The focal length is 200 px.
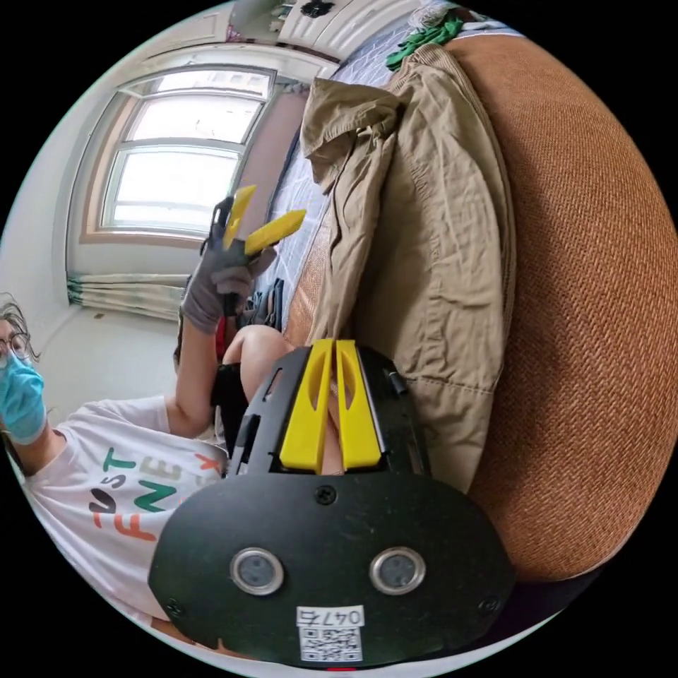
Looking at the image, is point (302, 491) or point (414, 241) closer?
point (302, 491)

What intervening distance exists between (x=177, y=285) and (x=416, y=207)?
9.692 ft

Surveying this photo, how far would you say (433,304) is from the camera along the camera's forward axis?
0.177 metres

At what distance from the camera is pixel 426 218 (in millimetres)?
188

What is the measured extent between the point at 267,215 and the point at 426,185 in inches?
103.78

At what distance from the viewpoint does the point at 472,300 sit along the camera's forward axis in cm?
14.2

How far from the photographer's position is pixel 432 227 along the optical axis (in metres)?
0.183

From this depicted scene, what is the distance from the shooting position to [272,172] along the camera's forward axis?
70.62 inches

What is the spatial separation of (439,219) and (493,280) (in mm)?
97

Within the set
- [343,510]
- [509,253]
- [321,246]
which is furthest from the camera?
[321,246]

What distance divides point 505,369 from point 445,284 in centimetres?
9.6

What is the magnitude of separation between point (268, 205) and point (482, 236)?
2740 mm

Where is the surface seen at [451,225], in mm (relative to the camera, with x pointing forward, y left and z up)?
(159, -110, 120)

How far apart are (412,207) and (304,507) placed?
0.290 m

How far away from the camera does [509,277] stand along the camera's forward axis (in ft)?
0.415

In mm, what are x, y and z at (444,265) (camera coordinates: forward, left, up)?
(170, -102, 78)

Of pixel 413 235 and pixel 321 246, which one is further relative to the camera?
pixel 321 246

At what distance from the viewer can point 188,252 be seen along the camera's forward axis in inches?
79.06

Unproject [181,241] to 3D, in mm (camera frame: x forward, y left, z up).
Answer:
(1896, 2089, 1365)

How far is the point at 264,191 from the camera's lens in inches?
75.62

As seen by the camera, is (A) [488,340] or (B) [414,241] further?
(B) [414,241]

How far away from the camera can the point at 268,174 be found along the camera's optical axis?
179.2cm

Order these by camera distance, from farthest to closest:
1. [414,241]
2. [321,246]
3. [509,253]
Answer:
1. [321,246]
2. [414,241]
3. [509,253]
